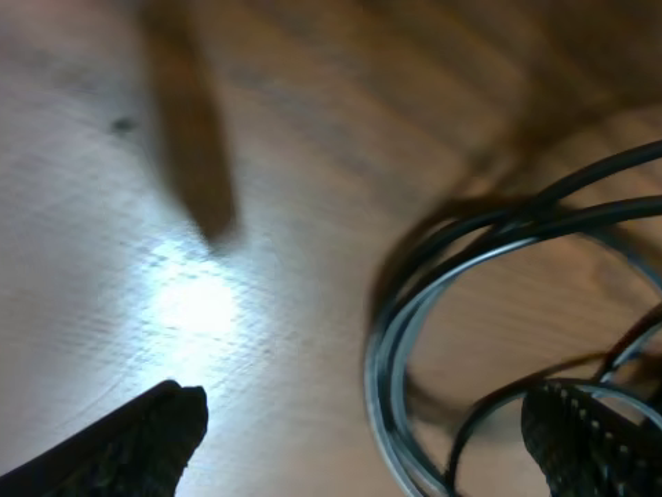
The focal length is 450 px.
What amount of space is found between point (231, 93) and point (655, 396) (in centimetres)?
19.0

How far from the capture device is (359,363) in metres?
0.145

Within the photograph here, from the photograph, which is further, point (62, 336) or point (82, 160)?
point (62, 336)

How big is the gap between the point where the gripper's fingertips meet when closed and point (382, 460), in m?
0.092

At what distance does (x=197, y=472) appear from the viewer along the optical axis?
0.522 feet

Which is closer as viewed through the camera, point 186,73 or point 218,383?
point 186,73

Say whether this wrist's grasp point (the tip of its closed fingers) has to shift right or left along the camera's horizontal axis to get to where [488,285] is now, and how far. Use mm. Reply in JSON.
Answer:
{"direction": "right", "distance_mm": 43}

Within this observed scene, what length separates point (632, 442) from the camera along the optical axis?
0.064 metres

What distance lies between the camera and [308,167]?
0.110m

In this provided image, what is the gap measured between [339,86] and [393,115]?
0.015 meters

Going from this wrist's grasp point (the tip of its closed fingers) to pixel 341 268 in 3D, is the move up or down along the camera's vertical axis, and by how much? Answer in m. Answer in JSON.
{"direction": "up", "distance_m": 0.028}

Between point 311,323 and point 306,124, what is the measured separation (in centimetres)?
5.9

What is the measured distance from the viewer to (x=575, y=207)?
0.416 feet

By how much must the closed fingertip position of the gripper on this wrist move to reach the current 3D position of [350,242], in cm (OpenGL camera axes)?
(-0.1, 3.5, -2.7)

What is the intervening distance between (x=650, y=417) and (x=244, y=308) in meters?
0.160

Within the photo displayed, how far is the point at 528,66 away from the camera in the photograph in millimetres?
105

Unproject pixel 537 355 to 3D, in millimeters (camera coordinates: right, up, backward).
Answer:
(74, -39, -156)

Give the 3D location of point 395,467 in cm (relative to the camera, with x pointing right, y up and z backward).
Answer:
(2.3, -7.8, -15.8)

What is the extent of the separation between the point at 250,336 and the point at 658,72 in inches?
5.22

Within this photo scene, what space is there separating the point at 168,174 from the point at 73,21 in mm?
34

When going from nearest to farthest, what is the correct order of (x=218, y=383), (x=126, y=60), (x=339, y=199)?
1. (x=126, y=60)
2. (x=339, y=199)
3. (x=218, y=383)

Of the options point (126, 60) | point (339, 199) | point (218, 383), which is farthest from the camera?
point (218, 383)

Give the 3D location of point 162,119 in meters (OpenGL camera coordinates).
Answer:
(-0.037, 0.028, -0.101)

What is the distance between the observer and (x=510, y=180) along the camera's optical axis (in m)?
0.119

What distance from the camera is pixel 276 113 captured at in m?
0.103

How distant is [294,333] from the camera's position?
0.135 metres

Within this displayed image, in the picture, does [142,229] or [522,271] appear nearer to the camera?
[142,229]
